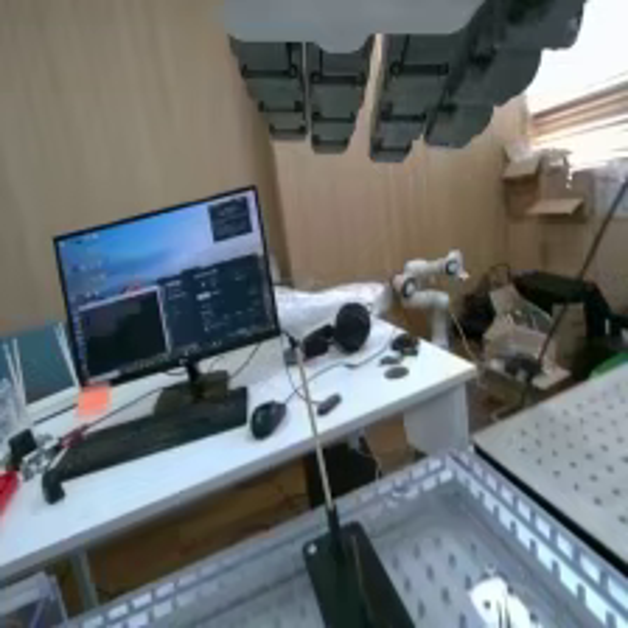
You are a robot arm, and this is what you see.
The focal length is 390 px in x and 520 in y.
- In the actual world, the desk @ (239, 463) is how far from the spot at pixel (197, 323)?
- 39.6cm
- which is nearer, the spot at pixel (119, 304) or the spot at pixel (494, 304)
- the spot at pixel (119, 304)
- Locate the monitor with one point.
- (175, 295)
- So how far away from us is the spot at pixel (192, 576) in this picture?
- 41.8cm
